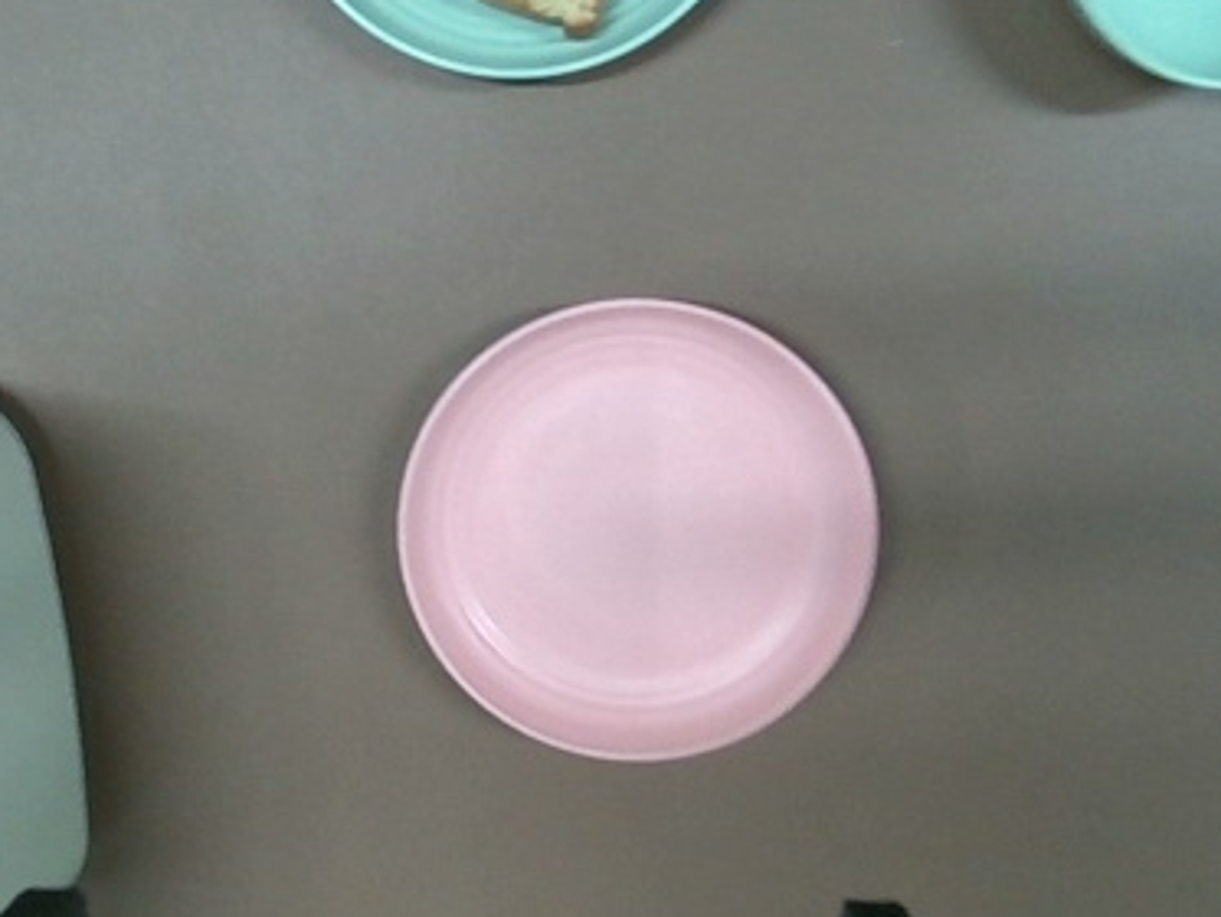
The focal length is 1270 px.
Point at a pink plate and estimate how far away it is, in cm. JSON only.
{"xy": [633, 528], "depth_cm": 55.4}
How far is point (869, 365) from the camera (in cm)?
53.6
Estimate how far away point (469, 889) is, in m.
0.596
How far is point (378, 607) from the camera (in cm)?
56.7
